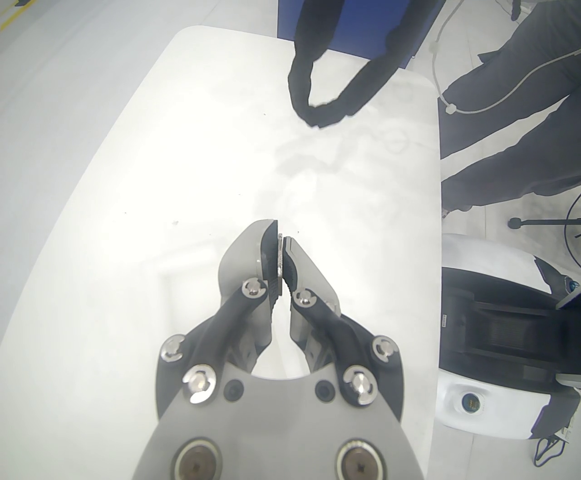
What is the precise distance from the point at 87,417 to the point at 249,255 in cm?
34.0

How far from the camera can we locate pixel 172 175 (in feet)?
1.145

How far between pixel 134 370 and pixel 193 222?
0.686ft

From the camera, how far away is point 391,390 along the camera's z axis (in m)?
0.063

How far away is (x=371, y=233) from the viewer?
1.110 feet

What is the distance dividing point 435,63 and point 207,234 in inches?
82.97

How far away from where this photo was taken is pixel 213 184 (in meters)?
0.349

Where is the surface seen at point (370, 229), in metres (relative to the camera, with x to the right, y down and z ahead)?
(0.139, -0.016, 0.341)

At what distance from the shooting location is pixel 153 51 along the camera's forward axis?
128.3 centimetres

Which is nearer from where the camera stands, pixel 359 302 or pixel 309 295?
pixel 309 295

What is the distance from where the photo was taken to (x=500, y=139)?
4.117 ft

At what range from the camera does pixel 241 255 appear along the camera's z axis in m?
0.106

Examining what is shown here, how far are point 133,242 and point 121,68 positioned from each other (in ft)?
5.196

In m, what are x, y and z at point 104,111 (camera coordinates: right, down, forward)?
(-0.977, -0.707, 1.129)

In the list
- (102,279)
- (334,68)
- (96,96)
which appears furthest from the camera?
(96,96)

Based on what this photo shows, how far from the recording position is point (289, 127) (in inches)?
15.44

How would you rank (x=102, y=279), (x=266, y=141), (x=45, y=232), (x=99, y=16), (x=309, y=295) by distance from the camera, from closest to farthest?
(x=309, y=295), (x=102, y=279), (x=266, y=141), (x=45, y=232), (x=99, y=16)

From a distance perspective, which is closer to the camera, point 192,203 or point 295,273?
point 295,273

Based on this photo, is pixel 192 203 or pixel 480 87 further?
pixel 480 87

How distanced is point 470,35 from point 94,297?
296.3 cm

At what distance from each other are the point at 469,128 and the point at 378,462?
897 mm

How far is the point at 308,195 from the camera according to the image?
1.155 ft

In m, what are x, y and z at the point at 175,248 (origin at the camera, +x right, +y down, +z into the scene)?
(-0.155, 0.012, 0.315)
